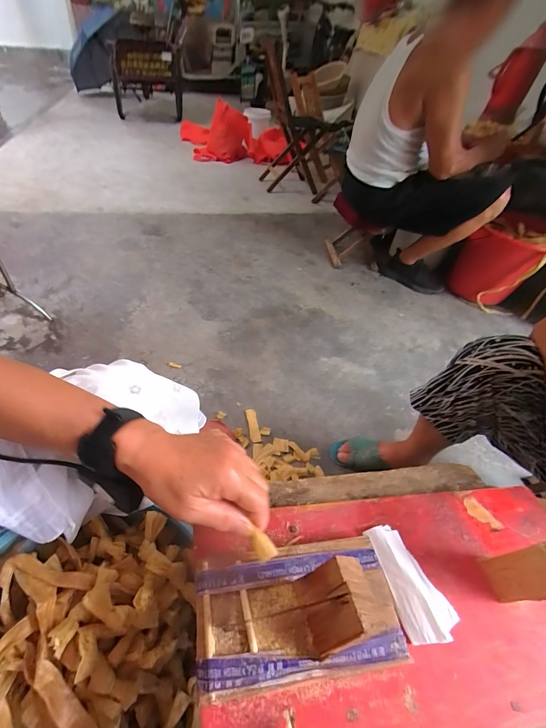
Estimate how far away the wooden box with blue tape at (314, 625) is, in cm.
23.0
